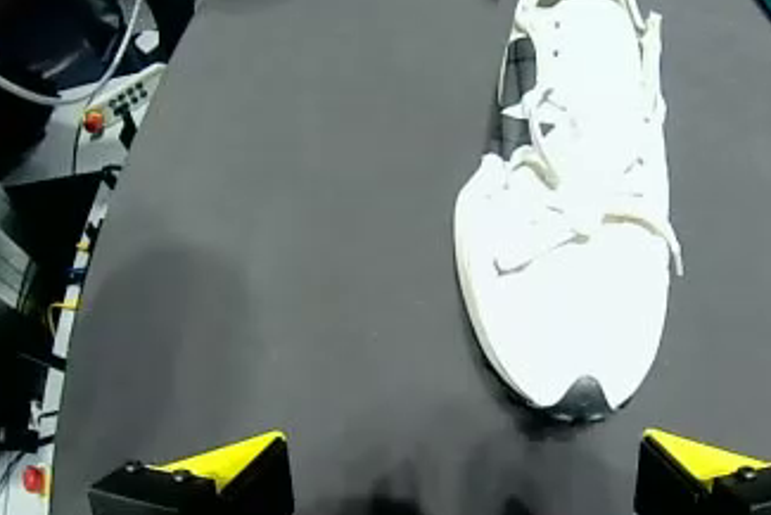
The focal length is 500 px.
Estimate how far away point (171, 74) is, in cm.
35.7
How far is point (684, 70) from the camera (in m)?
0.374
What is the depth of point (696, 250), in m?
0.288
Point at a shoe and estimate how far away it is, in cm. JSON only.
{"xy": [565, 250], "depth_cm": 21.5}
